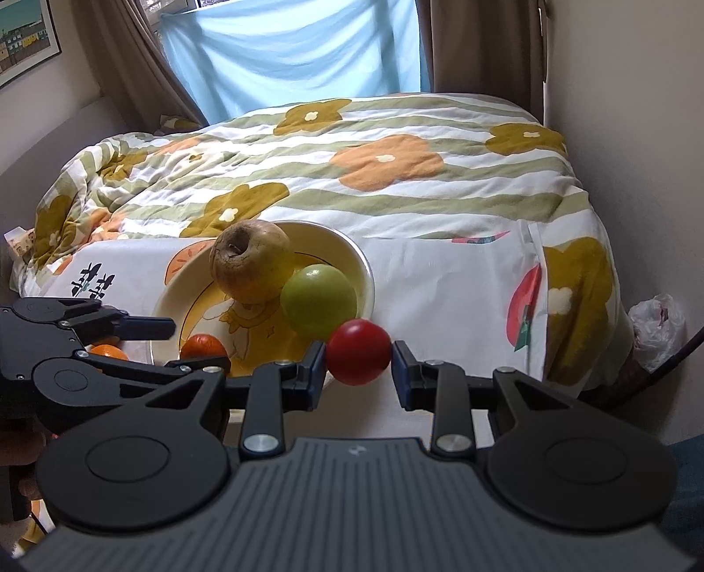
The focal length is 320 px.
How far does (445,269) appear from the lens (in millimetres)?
284

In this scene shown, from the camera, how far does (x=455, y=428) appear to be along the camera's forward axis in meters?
0.063

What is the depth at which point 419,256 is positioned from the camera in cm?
30.2

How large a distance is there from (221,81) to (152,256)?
1484mm

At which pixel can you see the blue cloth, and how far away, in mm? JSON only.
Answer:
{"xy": [299, 52], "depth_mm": 1287}

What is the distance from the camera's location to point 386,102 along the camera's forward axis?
3.377 feet

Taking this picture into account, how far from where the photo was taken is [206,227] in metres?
0.763

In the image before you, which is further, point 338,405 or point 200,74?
point 200,74

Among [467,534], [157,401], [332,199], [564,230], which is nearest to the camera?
[467,534]

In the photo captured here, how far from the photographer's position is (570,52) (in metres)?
0.721

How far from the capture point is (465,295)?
10.23 inches

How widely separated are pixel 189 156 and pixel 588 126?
54.14 inches

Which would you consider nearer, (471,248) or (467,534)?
(467,534)

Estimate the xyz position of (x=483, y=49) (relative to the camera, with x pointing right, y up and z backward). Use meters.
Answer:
(0.516, 0.887, -1.028)

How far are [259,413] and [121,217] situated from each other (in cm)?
120.5

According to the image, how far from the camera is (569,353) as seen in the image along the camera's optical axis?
0.410 m

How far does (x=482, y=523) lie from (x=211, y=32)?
186.0cm

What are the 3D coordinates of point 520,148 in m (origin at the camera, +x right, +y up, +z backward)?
(0.424, 0.312, -0.724)
